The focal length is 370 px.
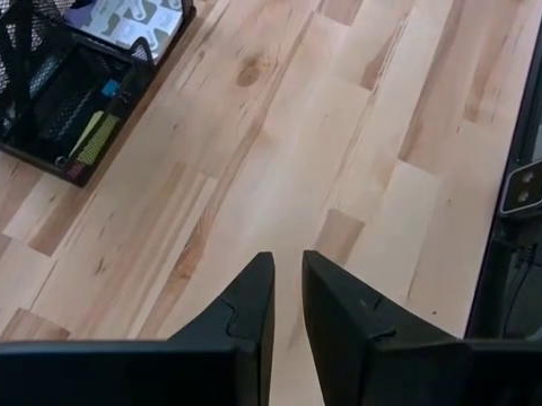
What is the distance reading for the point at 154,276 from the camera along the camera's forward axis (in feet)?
0.910

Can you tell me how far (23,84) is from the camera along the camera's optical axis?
0.858 ft

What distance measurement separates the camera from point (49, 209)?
0.285m

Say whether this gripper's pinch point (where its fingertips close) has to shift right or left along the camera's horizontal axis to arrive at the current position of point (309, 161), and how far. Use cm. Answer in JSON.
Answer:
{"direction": "right", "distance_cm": 2.7}

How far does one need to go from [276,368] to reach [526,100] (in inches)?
13.75

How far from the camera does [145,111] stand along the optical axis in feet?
1.052

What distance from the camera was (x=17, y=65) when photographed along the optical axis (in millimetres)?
253

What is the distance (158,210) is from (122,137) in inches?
2.95

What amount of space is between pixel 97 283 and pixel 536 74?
1.507ft

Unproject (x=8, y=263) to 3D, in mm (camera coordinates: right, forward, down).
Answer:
(-200, 269, 46)

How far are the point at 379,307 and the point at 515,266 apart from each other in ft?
0.933

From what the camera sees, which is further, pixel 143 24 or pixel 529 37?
pixel 529 37

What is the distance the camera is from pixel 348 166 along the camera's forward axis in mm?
324

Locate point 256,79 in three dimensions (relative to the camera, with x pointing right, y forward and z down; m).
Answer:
(-0.014, 0.343, -0.116)

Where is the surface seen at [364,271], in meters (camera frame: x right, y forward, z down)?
(0.075, 0.296, 0.055)

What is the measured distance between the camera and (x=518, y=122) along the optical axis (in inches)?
14.08

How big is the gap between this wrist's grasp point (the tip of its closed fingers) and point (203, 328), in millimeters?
52

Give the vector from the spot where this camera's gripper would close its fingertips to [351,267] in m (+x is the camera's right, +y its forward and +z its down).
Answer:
(0.058, 0.186, 0.032)

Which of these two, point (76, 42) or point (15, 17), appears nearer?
point (15, 17)

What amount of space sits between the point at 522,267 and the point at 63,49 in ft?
1.299

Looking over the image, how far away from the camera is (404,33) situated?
37.9cm

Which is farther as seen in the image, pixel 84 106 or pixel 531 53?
pixel 531 53

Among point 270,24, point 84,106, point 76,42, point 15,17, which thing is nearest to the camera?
point 15,17

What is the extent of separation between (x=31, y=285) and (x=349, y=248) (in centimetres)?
24.7

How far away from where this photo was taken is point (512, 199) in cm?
30.6

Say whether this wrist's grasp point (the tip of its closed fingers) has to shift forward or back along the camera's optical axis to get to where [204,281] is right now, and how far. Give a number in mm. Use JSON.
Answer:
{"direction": "forward", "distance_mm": 170}

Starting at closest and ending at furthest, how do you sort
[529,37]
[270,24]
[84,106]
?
1. [84,106]
2. [270,24]
3. [529,37]
